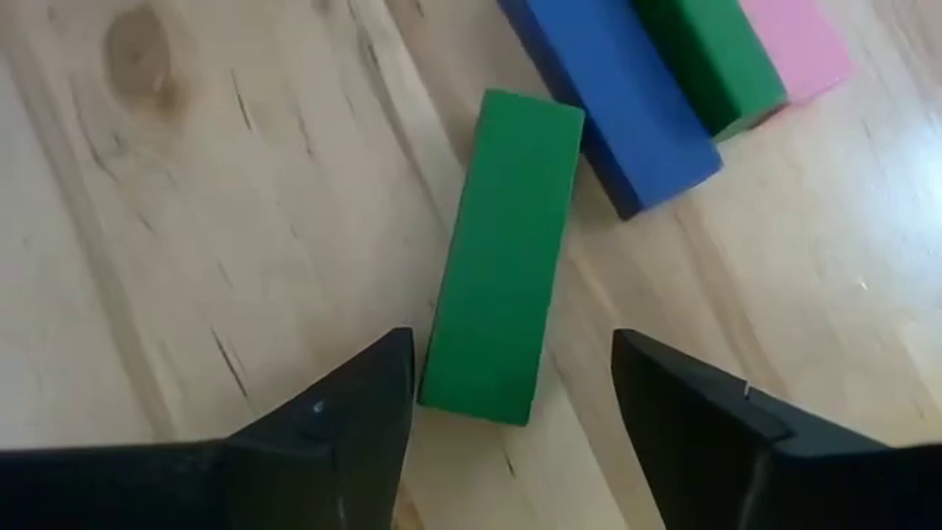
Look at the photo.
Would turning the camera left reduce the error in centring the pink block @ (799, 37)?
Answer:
no
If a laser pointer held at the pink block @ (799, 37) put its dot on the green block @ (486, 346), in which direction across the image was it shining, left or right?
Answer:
left
